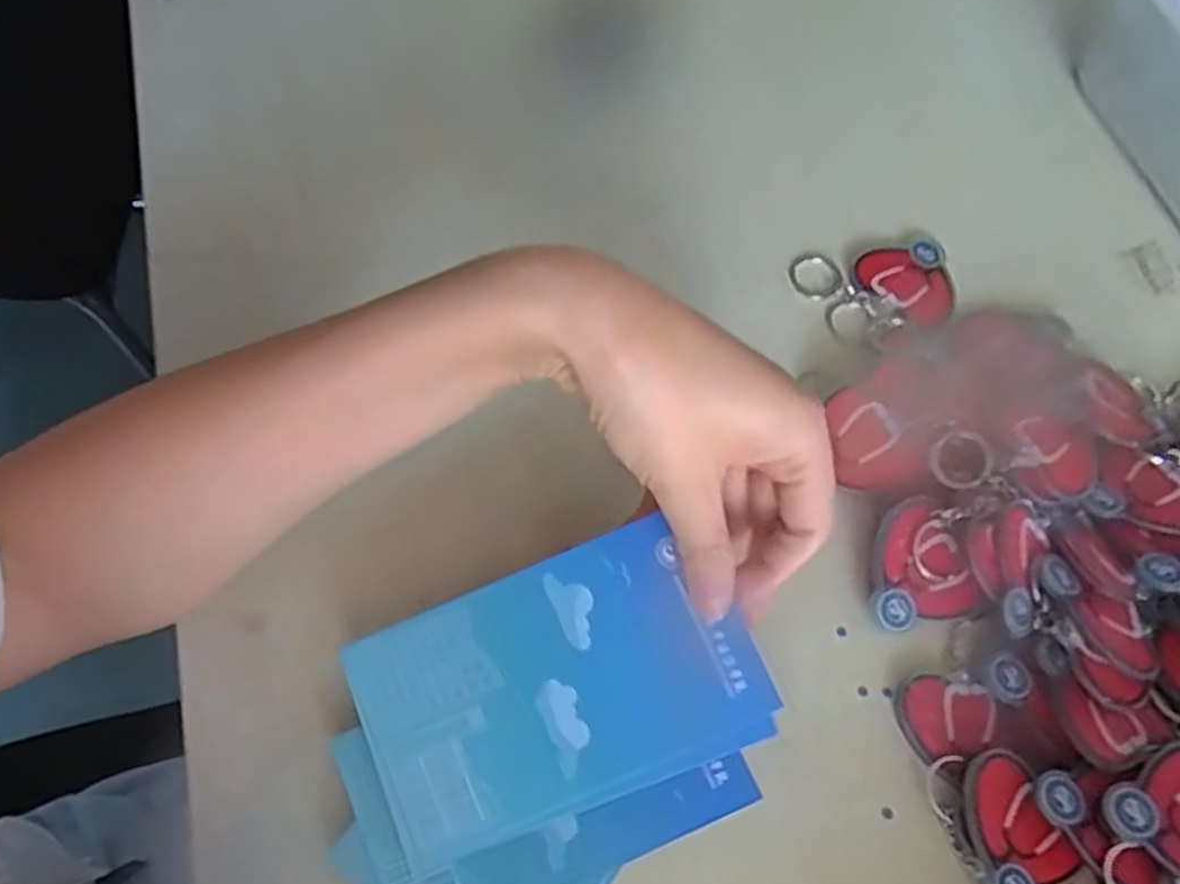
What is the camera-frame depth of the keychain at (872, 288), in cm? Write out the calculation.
Edge pixels: (793, 289), (949, 267)
Physical size parallel to the image plane ~ 7.5 cm
Size in the image = sqrt((949 - 793)**2 + (289 - 267)**2) = 158 px
Focal length ~ 840 px
Depth = focal length * physical size / size in the image = 840 * 7.5 / 158 = 39.9 cm
